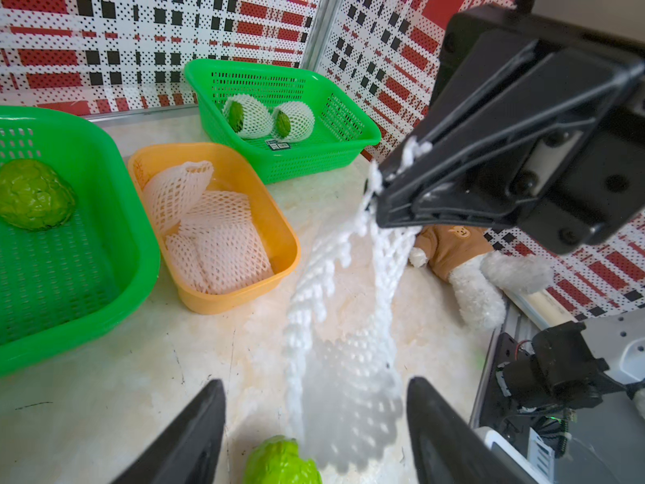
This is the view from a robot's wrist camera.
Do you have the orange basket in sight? Yes
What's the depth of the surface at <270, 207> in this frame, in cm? 40.0
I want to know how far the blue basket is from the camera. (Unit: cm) Blue basket not visible
